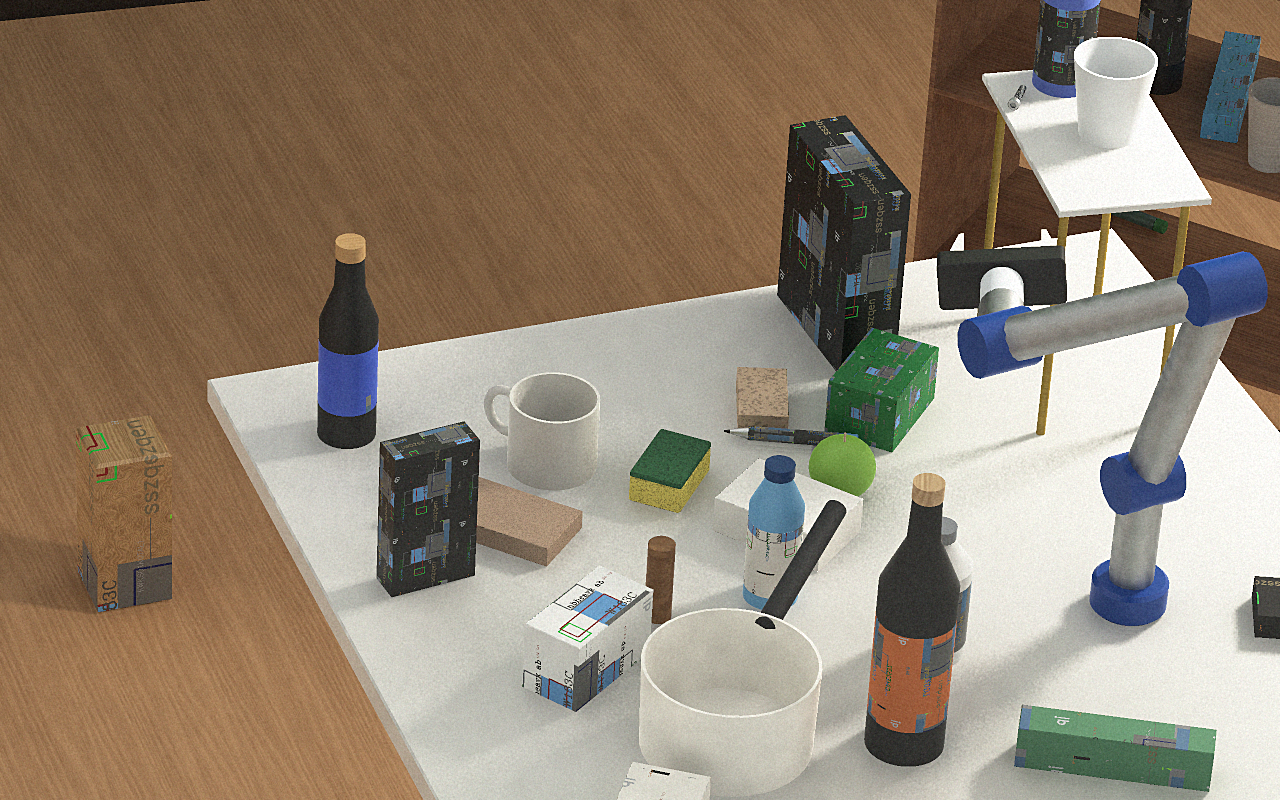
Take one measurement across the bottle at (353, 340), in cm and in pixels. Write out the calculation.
Real size ≈ 5.8 cm
Endpoints: (319, 340), (377, 341)
Size in the image = √((377 - 319)² + (341 - 340)²) = 58 px
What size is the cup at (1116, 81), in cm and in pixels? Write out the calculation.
Real size ≈ 11.4 cm
Endpoints: (1116, 37), (1116, 147)
Size in the image = 147 - 37 = 110 px
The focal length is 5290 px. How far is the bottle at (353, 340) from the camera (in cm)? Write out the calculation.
Distance from the camera = focal length × real size / size in the image = 5290 × 5.8 / 58 = 529.0 cm
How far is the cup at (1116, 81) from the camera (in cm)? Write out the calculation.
Distance from the camera = focal length × real size / size in the image = 5290 × 11.4 / 110 = 548.2 cm
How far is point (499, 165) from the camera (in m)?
7.53
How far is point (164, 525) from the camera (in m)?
6.57
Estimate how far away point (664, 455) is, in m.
5.32
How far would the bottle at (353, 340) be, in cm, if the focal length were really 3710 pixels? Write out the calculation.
Distance from the camera = focal length × real size / size in the image = 3710 × 5.8 / 58 = 371.0 cm
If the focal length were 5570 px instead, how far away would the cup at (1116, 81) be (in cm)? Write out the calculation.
Distance from the camera = focal length × real size / size in the image = 5570 × 11.4 / 110 = 577.3 cm
